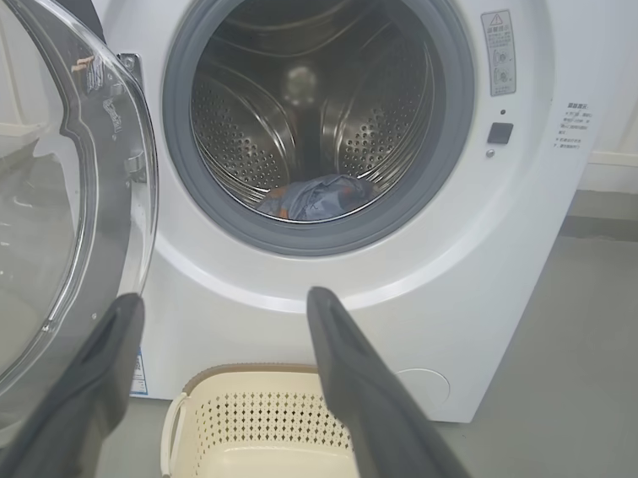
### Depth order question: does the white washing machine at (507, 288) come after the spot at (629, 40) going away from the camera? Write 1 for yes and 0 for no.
1

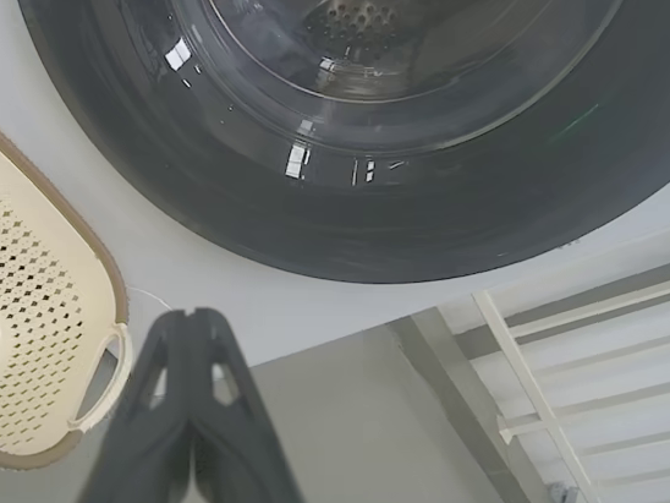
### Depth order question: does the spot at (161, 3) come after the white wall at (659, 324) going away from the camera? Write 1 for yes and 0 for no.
0

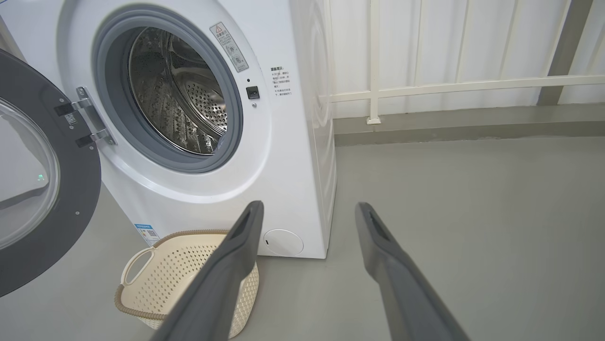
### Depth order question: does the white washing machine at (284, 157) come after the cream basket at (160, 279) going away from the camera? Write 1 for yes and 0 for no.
0

